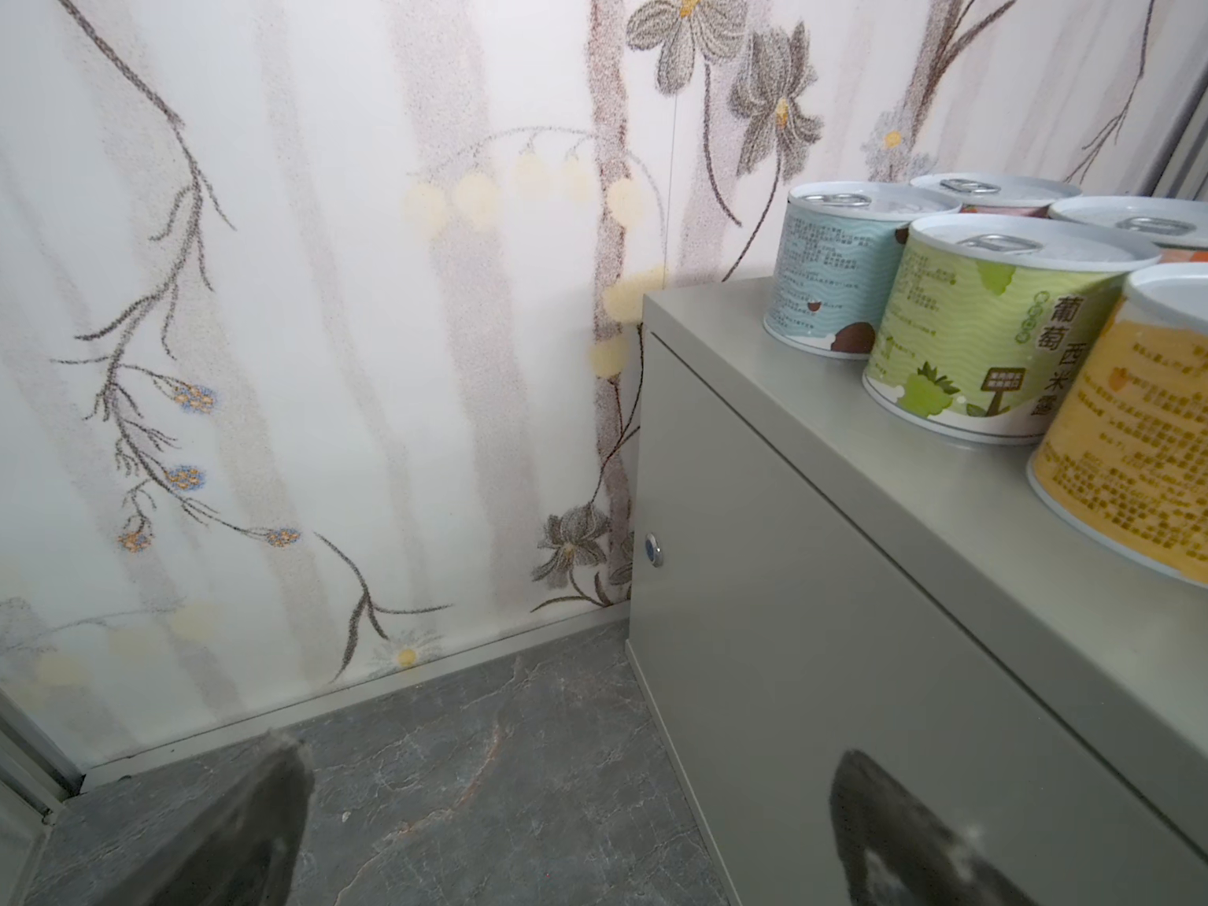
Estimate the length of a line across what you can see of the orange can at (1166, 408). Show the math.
True size ≈ 8.7 cm
Edges: (1166, 265), (1166, 574)
Size in pixels = 574 − 265 = 309 px
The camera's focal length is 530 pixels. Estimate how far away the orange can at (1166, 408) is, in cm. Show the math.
Depth = focal length × true size / size in pixels = 530 × 8.7 / 309 = 14.9 cm
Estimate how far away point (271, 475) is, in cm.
42.0
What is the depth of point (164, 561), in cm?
42.2
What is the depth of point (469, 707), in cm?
50.4
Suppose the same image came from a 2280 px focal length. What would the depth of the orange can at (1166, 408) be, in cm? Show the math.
Depth = focal length × true size / size in pixels = 2280 × 8.7 / 309 = 64.2 cm
